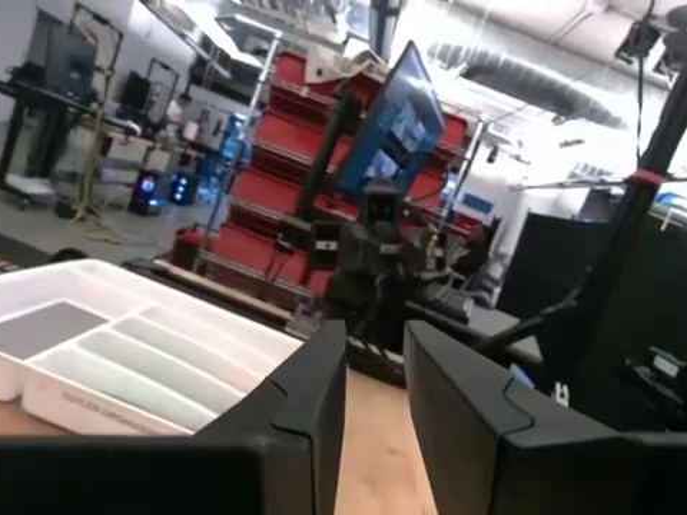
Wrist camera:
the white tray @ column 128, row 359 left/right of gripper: left
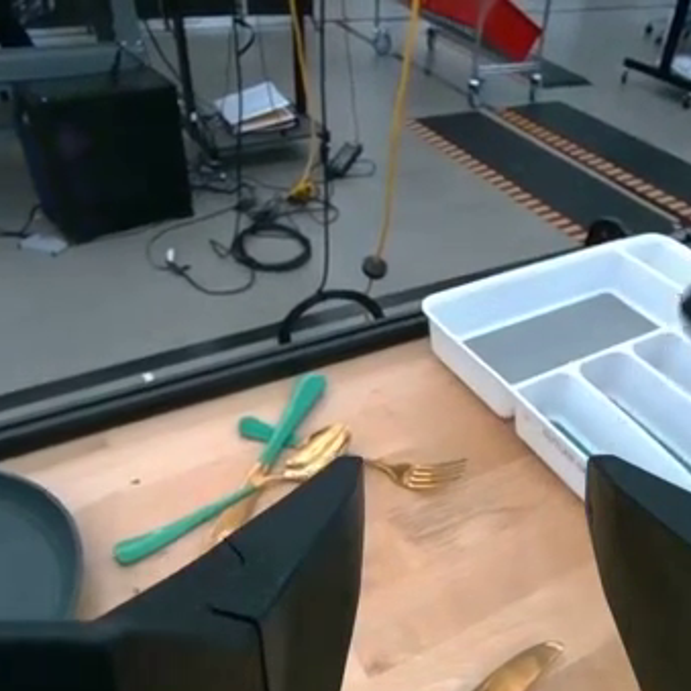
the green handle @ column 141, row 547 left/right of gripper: left
